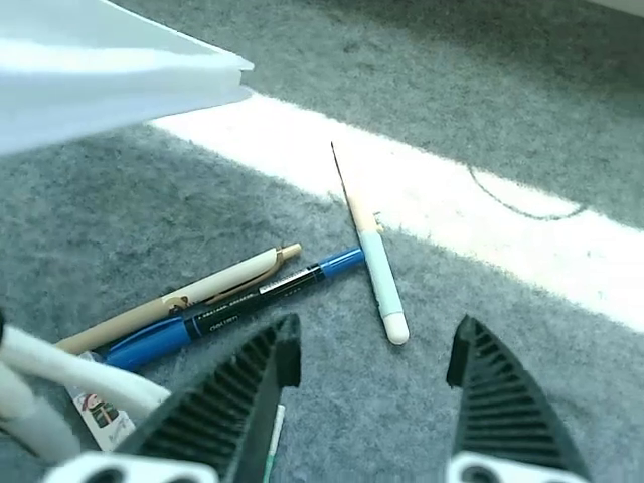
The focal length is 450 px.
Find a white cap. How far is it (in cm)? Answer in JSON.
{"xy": [396, 329], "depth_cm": 23.1}
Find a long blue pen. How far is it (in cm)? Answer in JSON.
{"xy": [166, 336], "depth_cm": 22.4}
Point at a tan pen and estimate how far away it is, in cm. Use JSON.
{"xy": [233, 279], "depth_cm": 24.0}
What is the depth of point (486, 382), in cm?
10.0
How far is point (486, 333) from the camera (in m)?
0.119
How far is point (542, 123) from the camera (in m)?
0.309
